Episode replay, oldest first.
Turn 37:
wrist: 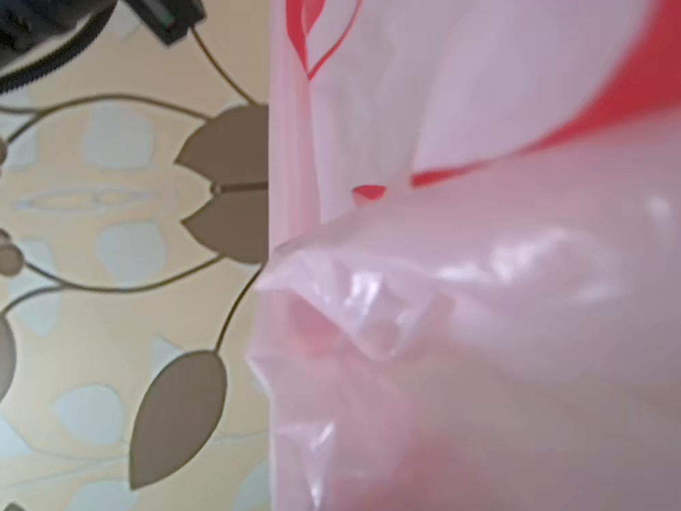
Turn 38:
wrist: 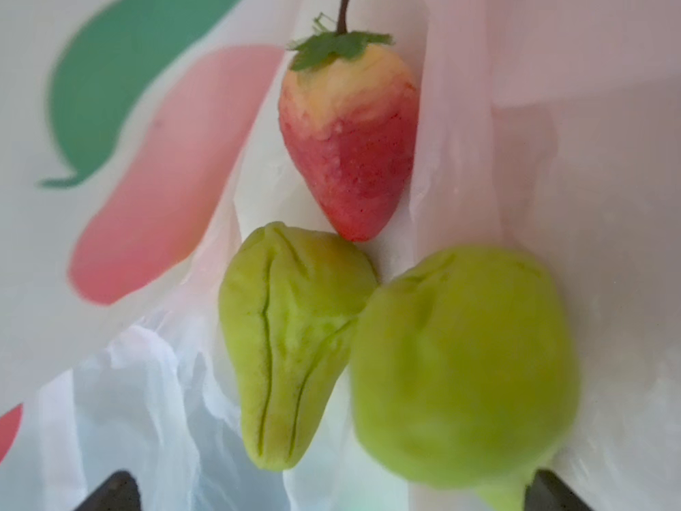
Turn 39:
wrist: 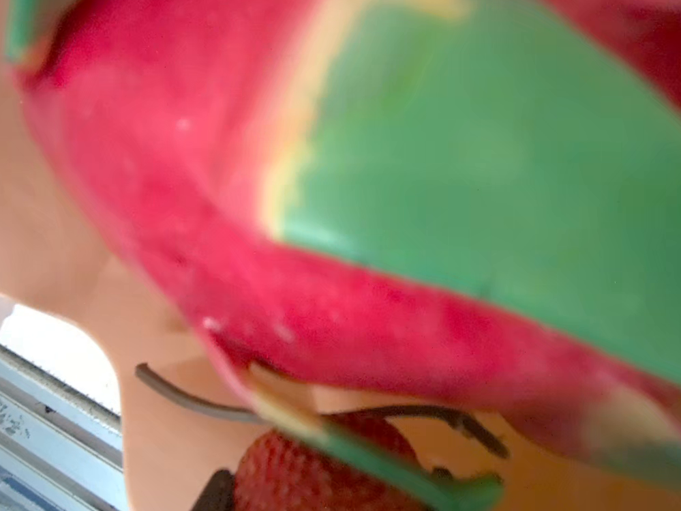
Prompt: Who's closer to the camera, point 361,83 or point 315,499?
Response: Point 361,83 is in front.

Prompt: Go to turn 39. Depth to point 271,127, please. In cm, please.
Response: It's about 4.4 cm away.

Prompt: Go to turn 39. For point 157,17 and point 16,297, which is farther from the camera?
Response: Looks like point 16,297.

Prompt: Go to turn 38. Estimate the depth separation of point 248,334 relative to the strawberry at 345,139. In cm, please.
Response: Roughly 3.8 cm farther from the camera.

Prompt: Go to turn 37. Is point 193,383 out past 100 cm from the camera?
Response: No

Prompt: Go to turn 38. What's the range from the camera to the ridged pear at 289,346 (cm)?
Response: Approximately 17.6 cm.

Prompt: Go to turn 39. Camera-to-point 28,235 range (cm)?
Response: Maybe 11.9 cm.

